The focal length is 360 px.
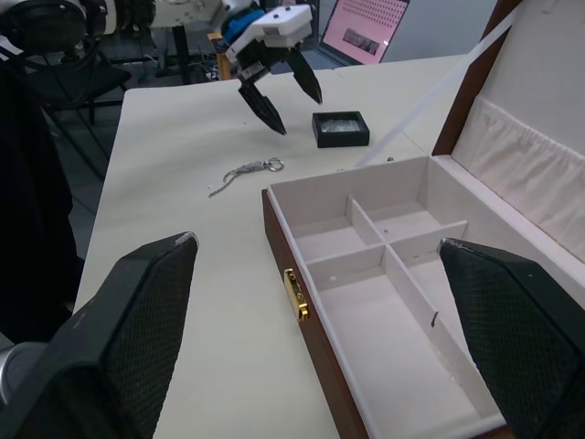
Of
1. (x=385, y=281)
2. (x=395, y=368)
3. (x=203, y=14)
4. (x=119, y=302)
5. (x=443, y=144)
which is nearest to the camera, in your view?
(x=119, y=302)

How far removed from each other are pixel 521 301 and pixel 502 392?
0.86 inches

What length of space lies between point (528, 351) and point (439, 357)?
187mm

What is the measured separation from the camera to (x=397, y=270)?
273 millimetres

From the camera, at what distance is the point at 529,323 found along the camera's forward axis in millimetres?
67

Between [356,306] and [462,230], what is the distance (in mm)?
117

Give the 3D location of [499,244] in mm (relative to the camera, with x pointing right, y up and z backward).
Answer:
(159, -20, -269)

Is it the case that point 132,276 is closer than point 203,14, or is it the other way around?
point 132,276

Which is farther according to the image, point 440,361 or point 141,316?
point 440,361

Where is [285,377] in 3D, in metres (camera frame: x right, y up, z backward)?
(-0.003, -0.105, -0.235)

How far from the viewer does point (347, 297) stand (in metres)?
0.275

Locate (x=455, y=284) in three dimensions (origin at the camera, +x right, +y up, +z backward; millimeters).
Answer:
(44, -18, -94)

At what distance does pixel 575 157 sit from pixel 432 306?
139mm

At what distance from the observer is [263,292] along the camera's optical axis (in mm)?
289

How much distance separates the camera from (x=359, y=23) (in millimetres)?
1095

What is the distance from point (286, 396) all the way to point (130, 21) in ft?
1.275

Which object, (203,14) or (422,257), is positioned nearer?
(422,257)

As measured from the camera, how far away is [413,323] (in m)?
0.254

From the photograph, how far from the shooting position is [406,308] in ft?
0.863

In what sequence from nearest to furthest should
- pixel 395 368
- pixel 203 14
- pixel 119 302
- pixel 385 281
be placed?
pixel 119 302 → pixel 395 368 → pixel 385 281 → pixel 203 14

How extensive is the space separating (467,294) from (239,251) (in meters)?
0.254

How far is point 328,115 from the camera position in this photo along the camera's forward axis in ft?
1.659

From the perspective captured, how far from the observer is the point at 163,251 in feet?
0.262
